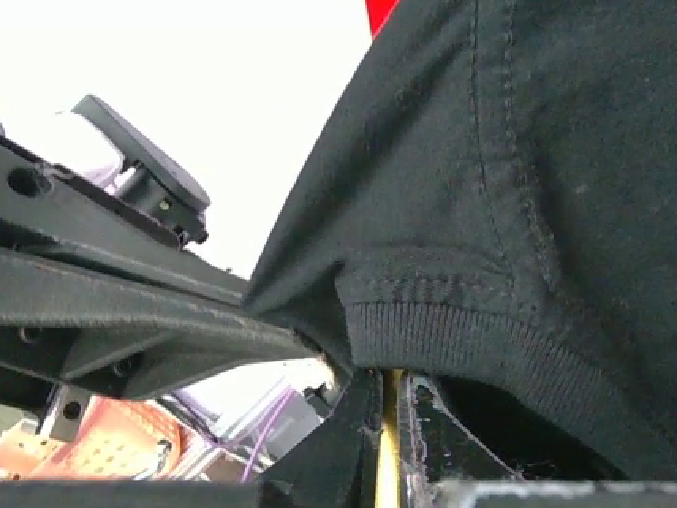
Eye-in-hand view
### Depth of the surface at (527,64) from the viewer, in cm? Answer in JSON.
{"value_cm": 12.3}

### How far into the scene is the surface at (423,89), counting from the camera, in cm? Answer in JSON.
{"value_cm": 13.2}

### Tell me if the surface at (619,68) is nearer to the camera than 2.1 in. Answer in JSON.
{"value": false}

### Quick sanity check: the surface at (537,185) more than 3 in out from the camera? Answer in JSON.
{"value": true}

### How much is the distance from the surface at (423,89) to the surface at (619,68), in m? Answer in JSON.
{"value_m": 0.040}

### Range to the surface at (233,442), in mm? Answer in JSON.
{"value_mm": 957}

